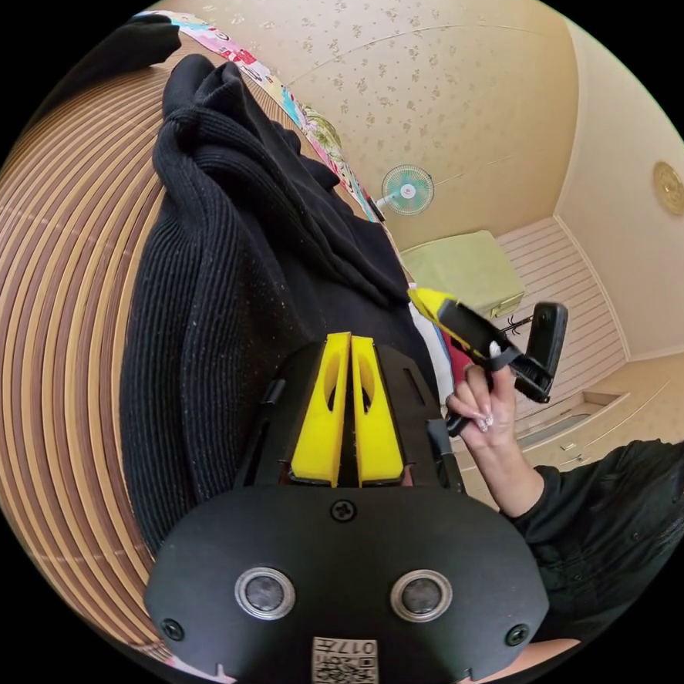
greater camera distance (the spot at 487,212, the spot at 507,239) ... The spot at 507,239
the spot at 444,274 distance from viewpoint ... 2.68 m
the spot at 409,198 range from camera ... 1.60 m
depth to the spot at 451,280 ... 2.64 m
the spot at 489,259 camera depth ... 2.43 m
depth reading for the spot at 506,263 ... 2.35 m
